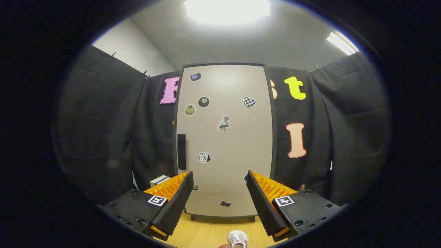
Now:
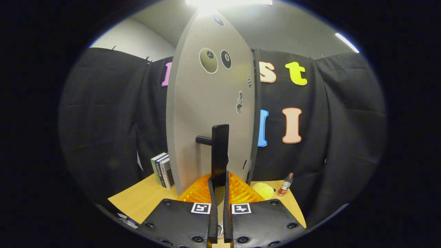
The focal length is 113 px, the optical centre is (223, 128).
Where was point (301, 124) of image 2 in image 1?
[305, 138]
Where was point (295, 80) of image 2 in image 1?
[295, 95]
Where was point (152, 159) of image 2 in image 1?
[151, 182]
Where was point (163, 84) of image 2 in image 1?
[161, 101]
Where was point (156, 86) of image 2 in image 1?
[154, 103]
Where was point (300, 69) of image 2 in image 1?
[298, 84]
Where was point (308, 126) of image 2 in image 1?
[311, 138]
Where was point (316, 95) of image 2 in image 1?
[315, 108]
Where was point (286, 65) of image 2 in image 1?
[285, 81]
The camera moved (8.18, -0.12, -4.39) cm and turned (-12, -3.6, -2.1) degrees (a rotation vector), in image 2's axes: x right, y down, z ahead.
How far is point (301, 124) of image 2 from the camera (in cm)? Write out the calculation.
In image 1: (305, 138)
Lens distortion: too large to triangulate
Depth ≈ 74.8 cm
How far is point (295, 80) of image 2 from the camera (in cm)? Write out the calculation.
In image 1: (295, 95)
Lens distortion: too large to triangulate
Depth ≈ 72.7 cm
